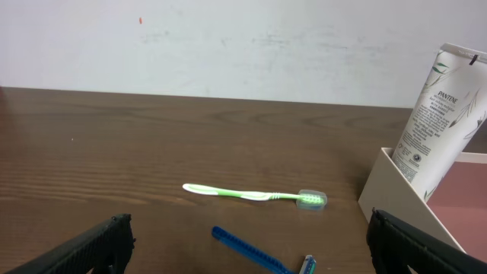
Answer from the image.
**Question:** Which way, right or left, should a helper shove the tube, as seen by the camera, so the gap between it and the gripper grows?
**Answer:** Right

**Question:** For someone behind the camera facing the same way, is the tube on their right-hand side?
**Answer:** Yes

